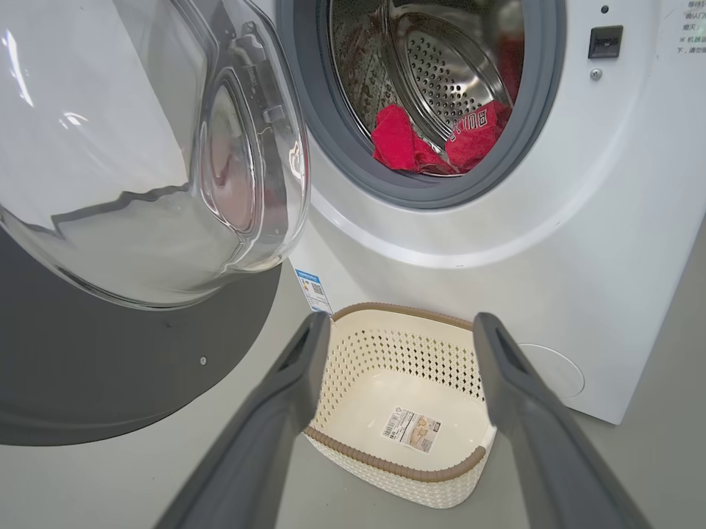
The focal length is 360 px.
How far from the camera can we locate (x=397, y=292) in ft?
1.876

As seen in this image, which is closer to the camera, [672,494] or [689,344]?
[672,494]

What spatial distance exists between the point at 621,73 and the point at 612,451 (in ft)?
1.499

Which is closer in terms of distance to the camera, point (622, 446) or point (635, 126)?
point (635, 126)

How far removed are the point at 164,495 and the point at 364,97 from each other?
0.682 metres

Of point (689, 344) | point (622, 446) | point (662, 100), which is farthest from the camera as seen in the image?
point (689, 344)

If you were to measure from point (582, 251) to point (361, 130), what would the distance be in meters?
0.359

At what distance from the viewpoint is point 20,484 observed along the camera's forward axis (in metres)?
0.638

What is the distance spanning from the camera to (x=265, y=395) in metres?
0.078

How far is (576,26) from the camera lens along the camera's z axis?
0.896 ft

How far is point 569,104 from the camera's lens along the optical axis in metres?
0.303

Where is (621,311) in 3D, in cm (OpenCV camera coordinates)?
(28.4, 4.8, 34.8)

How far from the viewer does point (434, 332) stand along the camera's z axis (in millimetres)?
540

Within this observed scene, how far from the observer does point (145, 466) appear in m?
0.608

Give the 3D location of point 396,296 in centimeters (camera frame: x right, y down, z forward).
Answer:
(7.0, 5.3, 57.9)

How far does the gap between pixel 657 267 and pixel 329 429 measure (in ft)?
1.625

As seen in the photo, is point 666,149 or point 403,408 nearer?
point 666,149

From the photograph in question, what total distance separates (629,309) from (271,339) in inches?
26.41

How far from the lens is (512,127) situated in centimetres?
34.2

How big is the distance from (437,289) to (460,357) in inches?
4.64

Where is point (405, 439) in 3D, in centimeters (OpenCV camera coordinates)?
(8.0, 27.0, 52.6)

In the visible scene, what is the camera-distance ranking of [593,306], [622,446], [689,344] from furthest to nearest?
[689,344] > [622,446] > [593,306]

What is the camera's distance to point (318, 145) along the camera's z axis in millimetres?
531
